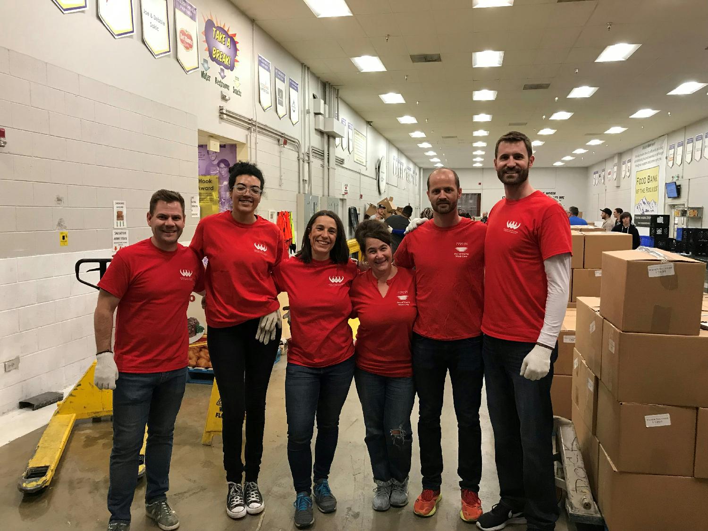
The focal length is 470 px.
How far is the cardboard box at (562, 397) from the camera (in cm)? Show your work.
Edges: (560, 375), (560, 417)
Real size ≈ 27.8 cm
Size in pixels = 417 - 375 = 42 px
Depth = focal length × real size / size in pixels = 470 × 27.8 / 42 = 311.1 cm
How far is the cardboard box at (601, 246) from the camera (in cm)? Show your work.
Edges: (584, 247), (632, 247)
Real size ≈ 36.0 cm
Size in pixels = 632 - 584 = 48 px
Depth = focal length × real size / size in pixels = 470 × 36.0 / 48 = 352.5 cm
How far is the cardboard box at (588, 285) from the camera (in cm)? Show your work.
Edges: (574, 268), (574, 302)
Real size ≈ 25.0 cm
Size in pixels = 302 - 268 = 34 px
Depth = focal length × real size / size in pixels = 470 × 25.0 / 34 = 345.6 cm
